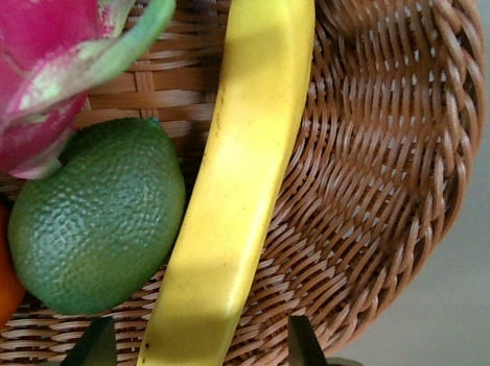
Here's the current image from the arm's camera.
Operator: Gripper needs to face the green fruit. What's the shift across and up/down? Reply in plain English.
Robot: 0.036 metres left and 0.050 metres up to line up with the green fruit.
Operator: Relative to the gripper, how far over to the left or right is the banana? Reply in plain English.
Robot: 0.012 metres right, more or less.
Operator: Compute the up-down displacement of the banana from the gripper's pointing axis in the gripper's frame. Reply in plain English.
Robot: 0.060 metres up in the tool frame.
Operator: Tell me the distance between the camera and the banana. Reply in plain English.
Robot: It's 0.159 metres away.
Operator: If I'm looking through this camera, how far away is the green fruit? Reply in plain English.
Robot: Estimated at 0.148 metres.
